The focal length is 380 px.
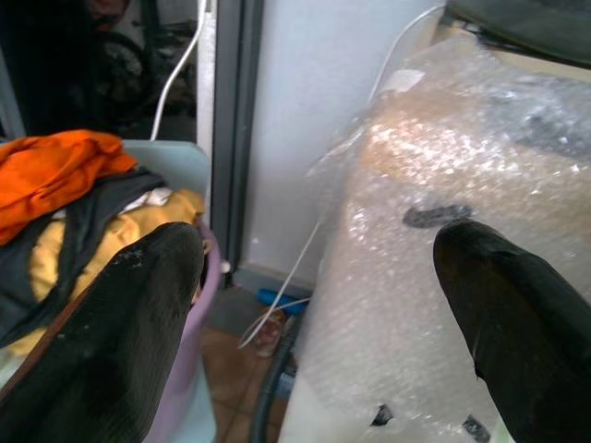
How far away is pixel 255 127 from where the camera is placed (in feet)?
3.124

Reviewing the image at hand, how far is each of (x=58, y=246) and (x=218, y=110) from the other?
0.608m

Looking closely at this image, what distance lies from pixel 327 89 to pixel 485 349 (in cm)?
85.5

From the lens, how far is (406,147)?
312 mm

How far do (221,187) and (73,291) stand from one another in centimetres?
67.0

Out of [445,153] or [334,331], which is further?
[334,331]

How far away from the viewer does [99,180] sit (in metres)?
0.439

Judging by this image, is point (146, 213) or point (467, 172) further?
point (146, 213)

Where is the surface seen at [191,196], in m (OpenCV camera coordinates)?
(-0.140, -0.034, 0.488)

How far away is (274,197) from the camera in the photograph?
103.7cm

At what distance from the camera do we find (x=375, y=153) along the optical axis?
324 millimetres

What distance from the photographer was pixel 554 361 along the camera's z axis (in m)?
0.061

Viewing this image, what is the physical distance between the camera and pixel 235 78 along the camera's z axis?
0.851 m

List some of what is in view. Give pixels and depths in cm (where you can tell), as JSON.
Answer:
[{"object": "white cable", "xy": [294, 271]}, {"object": "pale blue seat", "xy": [171, 161], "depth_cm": 59.5}, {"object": "orange garment", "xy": [51, 170], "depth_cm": 38.1}, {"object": "grey wall", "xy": [314, 121], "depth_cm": 90.9}]

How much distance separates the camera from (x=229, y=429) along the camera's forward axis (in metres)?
0.894

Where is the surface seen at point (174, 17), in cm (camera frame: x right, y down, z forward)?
(-38.2, -63.1, 114.8)

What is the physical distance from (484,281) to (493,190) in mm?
251

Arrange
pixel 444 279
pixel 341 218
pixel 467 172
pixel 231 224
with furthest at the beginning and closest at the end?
pixel 231 224
pixel 341 218
pixel 467 172
pixel 444 279
